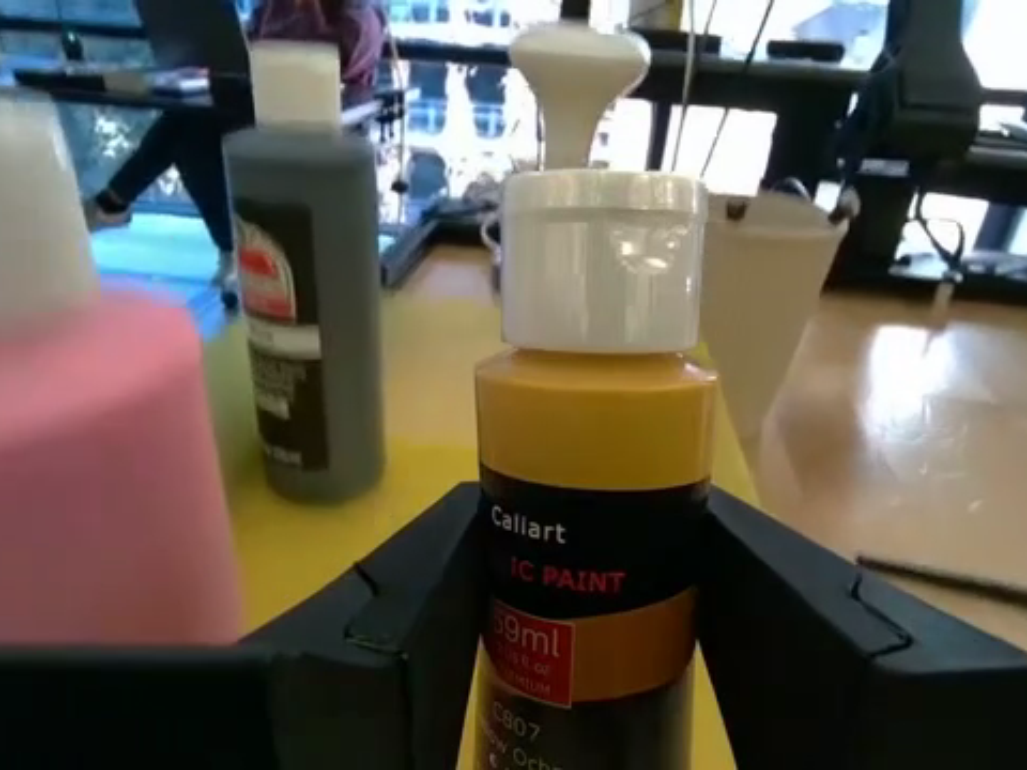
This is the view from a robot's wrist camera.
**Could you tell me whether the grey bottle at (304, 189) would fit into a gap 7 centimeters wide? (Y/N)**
Y

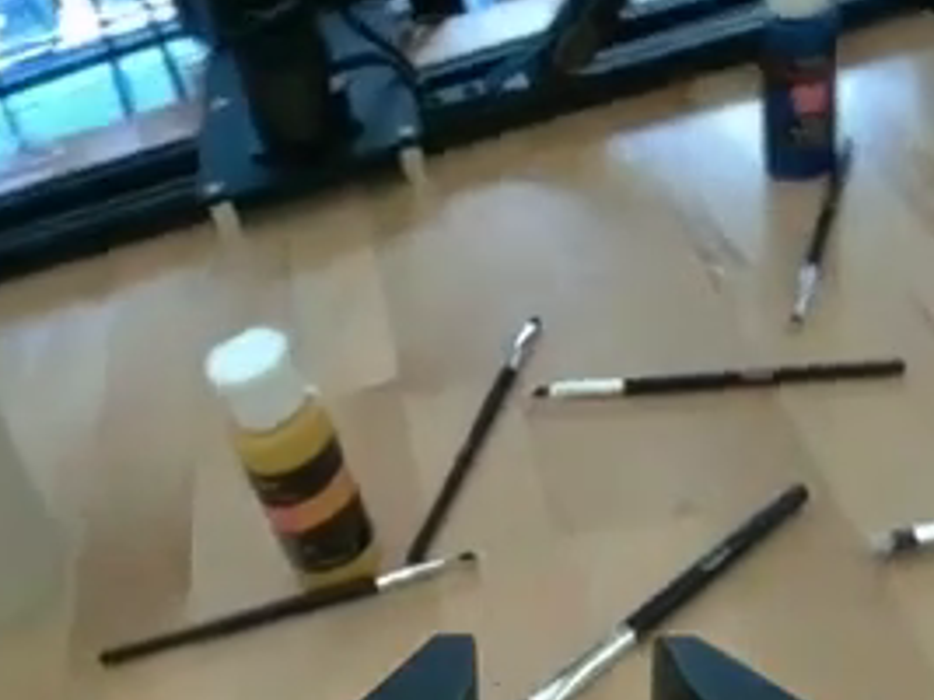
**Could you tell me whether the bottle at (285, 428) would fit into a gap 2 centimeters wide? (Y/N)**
N

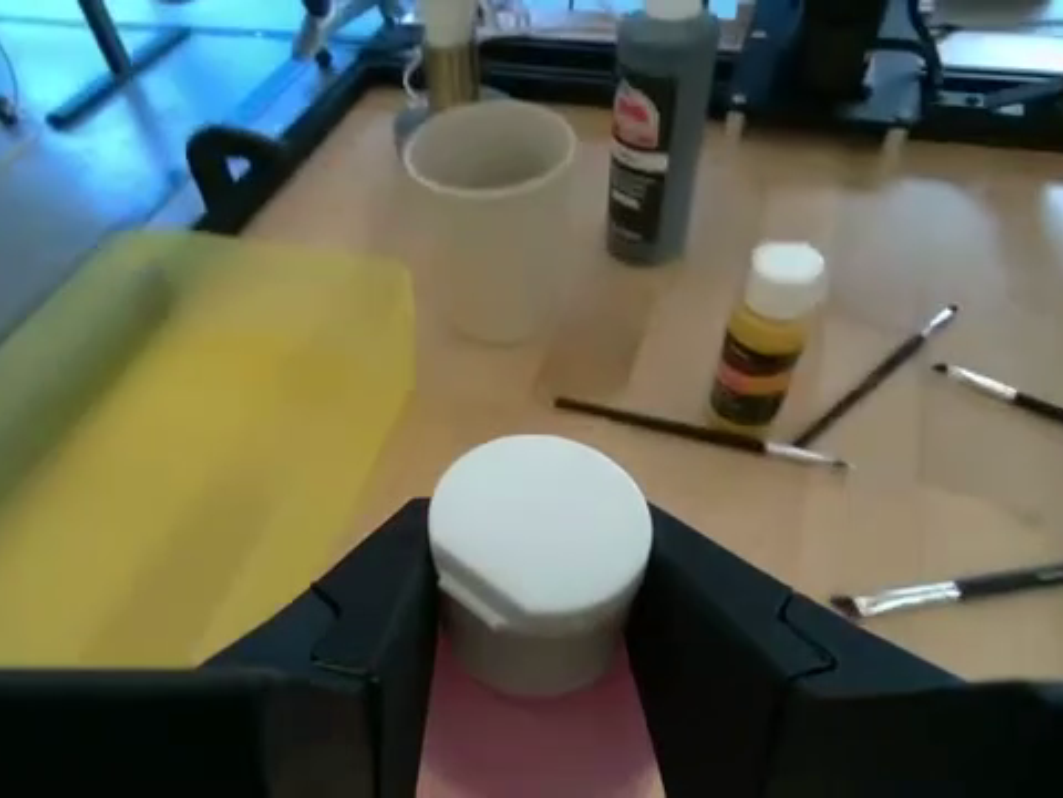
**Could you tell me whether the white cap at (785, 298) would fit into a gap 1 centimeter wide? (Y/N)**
N

